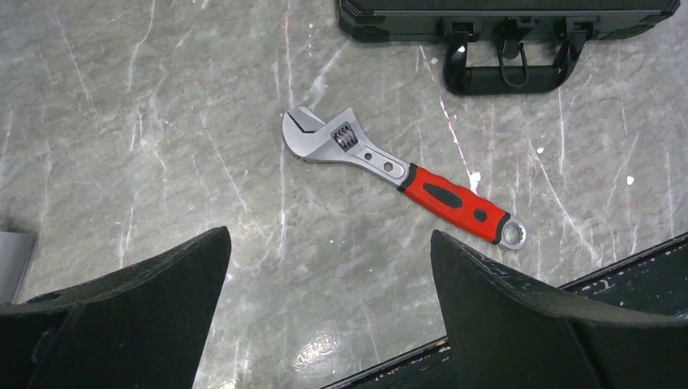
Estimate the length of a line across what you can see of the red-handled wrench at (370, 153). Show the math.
Real size ≈ 23.6 cm
Edge pixels: (284, 115), (515, 217)
Size in the image = √((515 - 284)² + (217 - 115)²) = 253 px
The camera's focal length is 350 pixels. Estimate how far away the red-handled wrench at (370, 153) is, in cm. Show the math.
Depth = focal length · real size / size in the image = 350 · 23.6 / 253 = 32.6 cm
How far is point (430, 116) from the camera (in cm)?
34.6
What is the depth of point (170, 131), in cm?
31.1
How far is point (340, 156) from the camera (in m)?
0.32
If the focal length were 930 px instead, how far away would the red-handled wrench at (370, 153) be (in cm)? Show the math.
Depth = focal length · real size / size in the image = 930 · 23.6 / 253 = 86.8 cm
